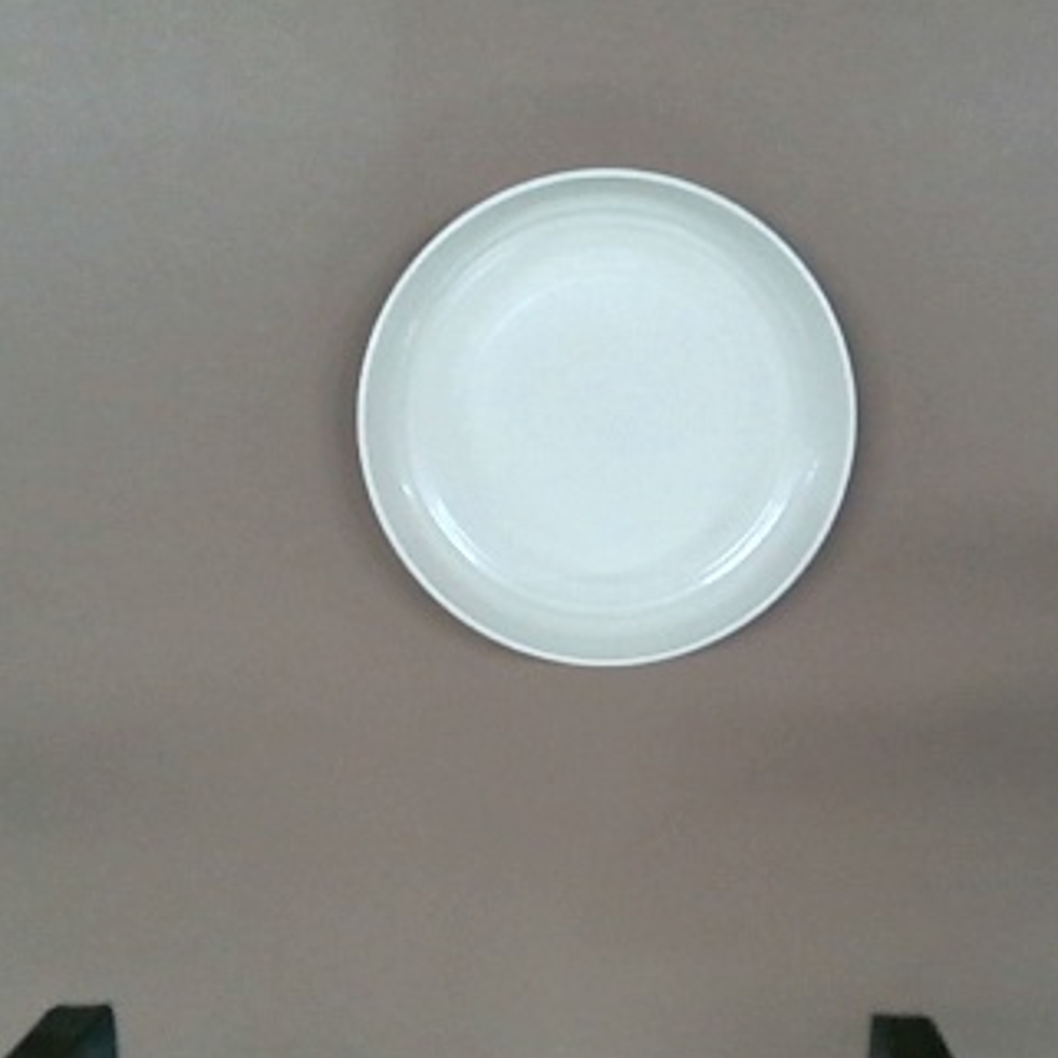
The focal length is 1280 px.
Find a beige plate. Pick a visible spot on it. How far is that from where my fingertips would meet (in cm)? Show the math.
Where the fingertips would meet: at (504, 1043), depth: about 16.4 cm
Beige plate: at (611, 420), depth: about 52.9 cm
Ahead = object depth - fingertip depth = 52.9 - 16.4 = 36.5 cm
Right of the fingertips: about 2.0 cm
Down from the fingertips: about -12.5 cm
Total distance = sqrt(ahead^2 + right^2 + down^2) = sqrt(36.5^2 + 2.0^2 + (-12.5)^2) = 38.6 cm
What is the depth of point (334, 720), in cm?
56.7
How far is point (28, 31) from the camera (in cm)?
49.6
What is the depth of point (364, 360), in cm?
50.4
